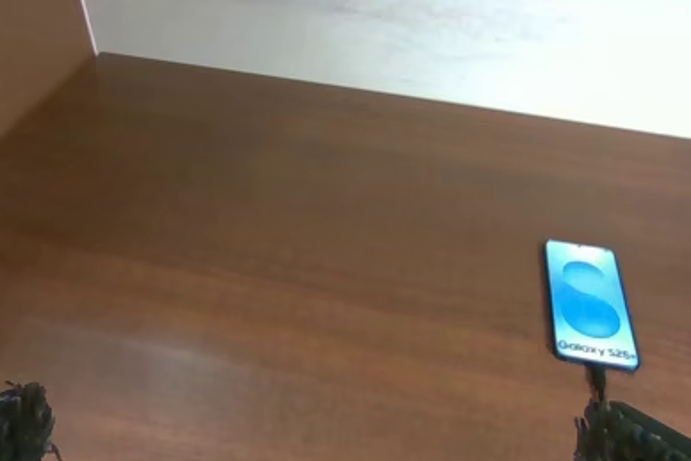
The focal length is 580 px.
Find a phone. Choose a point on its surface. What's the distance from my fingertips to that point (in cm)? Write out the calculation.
Where the fingertips would meet: at (320, 428), depth: about 9.5 cm
Phone: at (595, 339), depth: about 54.3 cm
Forward = object depth - fingertip depth = 54.3 - 9.5 = 44.8 cm
Right of the fingertips: about 25.5 cm
Down from the fingertips: about 7.5 cm
Distance = sqrt(forward^2 + right^2 + down^2) = sqrt(44.8^2 + 25.5^2 + 7.5^2) = 52.1 cm
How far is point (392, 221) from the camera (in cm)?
66.4
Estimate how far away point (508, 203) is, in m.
0.698
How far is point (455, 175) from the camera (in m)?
0.736
